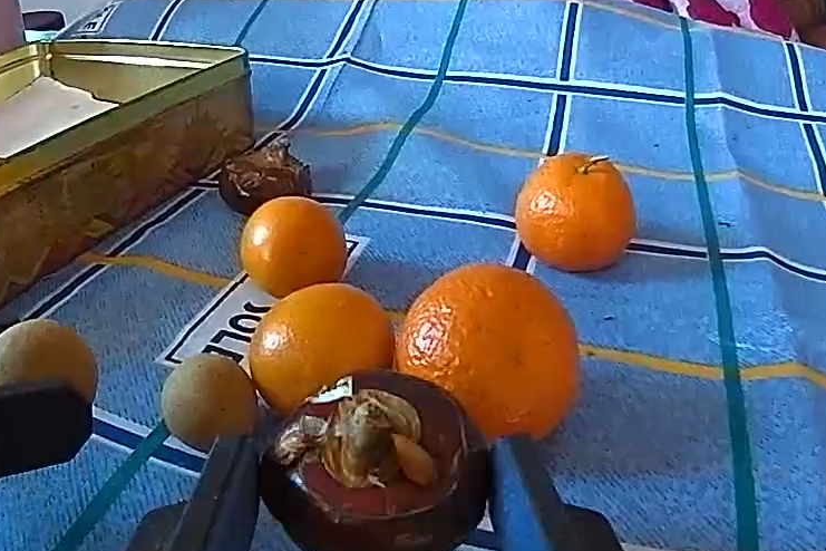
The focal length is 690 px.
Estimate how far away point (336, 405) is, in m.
0.120
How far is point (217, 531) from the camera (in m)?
0.090
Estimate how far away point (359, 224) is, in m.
0.281
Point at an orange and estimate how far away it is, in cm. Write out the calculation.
Location: (487, 334)
Endpoints: (424, 291), (571, 404)
Size in pixels = √((571 - 424)² + (404 - 291)²) = 185 px
True size ≈ 4.6 cm
Distance = focal length · true size / size in pixels = 690 · 4.6 / 185 = 17.2 cm
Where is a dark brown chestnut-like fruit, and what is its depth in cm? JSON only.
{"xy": [363, 500], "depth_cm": 10.6}
